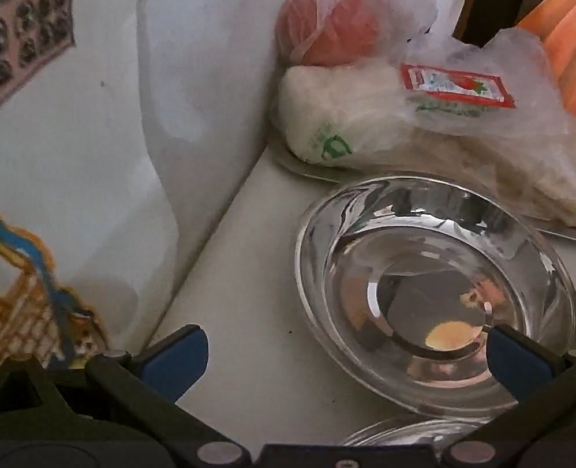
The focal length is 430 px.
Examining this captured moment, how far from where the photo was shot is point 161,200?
0.178m

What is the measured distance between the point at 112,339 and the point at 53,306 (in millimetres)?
39

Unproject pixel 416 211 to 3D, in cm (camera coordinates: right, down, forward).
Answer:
(8.3, -1.4, 27.0)

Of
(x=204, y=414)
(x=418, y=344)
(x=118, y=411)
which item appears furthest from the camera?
(x=418, y=344)

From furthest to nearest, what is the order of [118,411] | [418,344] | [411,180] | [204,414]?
[411,180]
[418,344]
[204,414]
[118,411]

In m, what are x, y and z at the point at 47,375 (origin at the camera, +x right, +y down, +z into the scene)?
(-0.055, 0.031, 0.082)

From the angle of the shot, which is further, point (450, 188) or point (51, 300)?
point (450, 188)

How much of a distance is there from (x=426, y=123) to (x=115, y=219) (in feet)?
0.623

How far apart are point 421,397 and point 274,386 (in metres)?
0.068

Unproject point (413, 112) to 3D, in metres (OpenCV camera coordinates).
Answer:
(0.076, -0.075, 0.250)

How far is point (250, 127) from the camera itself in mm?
274

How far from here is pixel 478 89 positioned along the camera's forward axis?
0.891ft

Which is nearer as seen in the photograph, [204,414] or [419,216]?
[204,414]

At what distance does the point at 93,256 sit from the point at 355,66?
0.690 feet

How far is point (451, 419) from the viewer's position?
0.516 ft

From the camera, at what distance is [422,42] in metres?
0.286

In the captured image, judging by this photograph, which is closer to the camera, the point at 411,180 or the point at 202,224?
the point at 202,224

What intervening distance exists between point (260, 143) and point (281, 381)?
0.168 meters

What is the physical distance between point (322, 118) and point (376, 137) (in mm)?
36

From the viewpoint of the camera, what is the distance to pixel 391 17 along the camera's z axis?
264mm

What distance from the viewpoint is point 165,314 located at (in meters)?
0.215

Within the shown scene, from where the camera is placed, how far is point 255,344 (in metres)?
0.209

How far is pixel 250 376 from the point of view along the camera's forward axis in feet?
0.649
